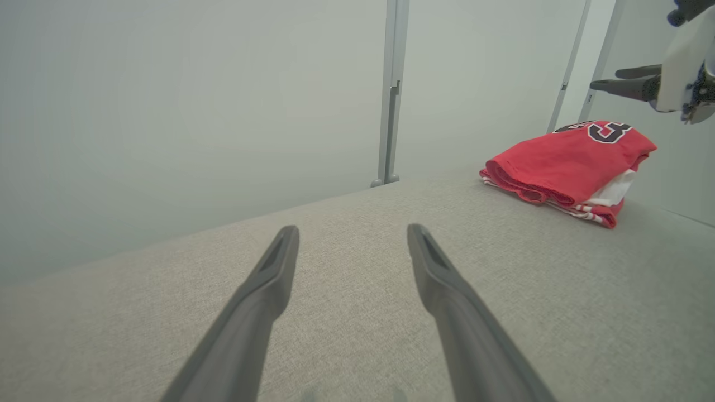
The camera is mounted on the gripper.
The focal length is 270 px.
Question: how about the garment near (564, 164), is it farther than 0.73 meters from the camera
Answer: No.

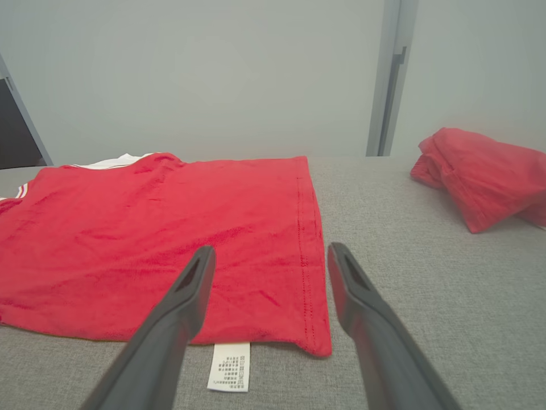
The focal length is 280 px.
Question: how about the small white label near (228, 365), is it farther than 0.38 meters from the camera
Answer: No.

